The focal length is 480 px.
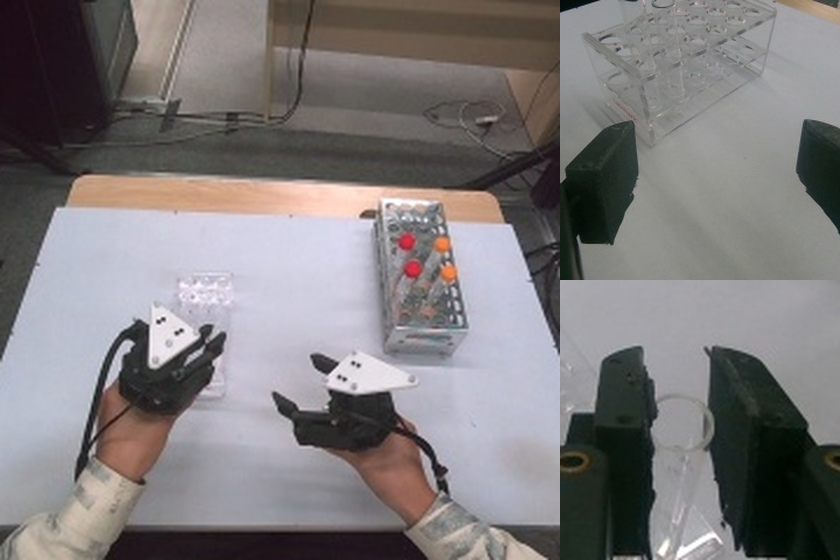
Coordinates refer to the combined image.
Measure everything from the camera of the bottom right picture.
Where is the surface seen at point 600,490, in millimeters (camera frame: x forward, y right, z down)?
(68, -14, 10)

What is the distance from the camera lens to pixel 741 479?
0.088m

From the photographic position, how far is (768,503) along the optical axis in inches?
3.41

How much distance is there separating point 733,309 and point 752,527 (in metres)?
0.242

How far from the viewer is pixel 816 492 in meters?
0.073

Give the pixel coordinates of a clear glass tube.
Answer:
(680, 457)

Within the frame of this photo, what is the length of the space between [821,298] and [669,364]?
11.8cm

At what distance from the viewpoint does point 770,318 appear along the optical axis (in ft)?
1.017

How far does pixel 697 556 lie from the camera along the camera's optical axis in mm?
130

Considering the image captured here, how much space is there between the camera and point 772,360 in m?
0.289

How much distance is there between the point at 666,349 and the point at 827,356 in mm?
95

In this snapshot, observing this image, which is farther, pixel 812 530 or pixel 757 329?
pixel 757 329

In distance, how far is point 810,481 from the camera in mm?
76

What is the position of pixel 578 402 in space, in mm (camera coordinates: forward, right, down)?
(174, -45, -7)

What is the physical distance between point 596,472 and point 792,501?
0.034m

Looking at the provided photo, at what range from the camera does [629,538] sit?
85 millimetres
